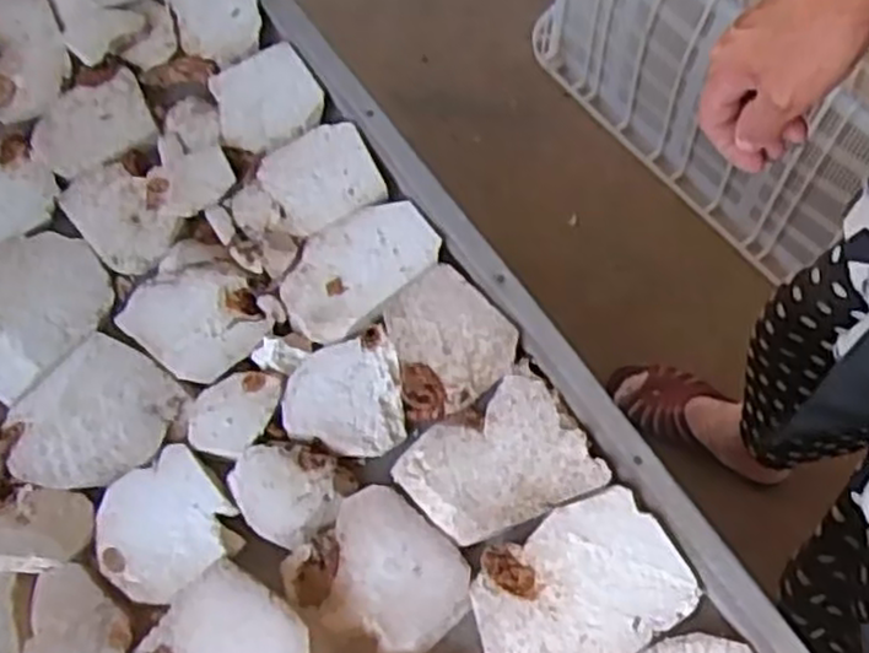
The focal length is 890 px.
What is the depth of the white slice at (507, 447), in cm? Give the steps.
Edge pixels: (424, 513), (568, 416)
True span ≈ 8.5 cm
Span in pixels = √((568 − 424)² + (513 − 416)²) = 174 px
Distance = focal length × true span / span in pixels = 890 × 8.5 / 174 = 43.5 cm
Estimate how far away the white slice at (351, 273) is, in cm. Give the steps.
Edge pixels: (290, 325), (418, 210)
True span ≈ 9.4 cm
Span in pixels = √((418 − 290)² + (325 − 210)²) = 172 px
Distance = focal length × true span / span in pixels = 890 × 9.4 / 172 = 48.6 cm
